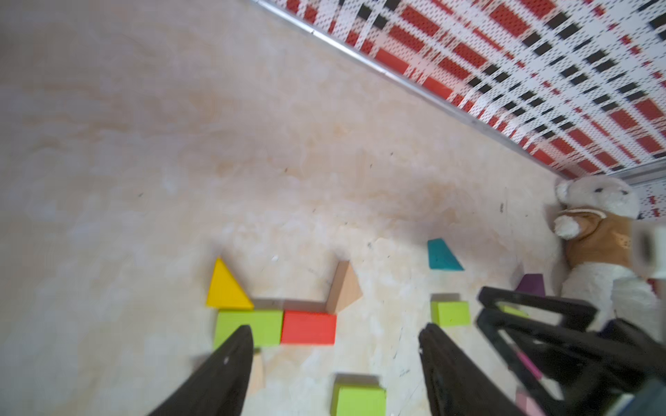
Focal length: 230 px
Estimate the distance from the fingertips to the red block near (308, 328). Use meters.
0.168 m.
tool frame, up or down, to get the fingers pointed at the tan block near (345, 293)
Down.
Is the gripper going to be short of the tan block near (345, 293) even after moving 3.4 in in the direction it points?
Yes.
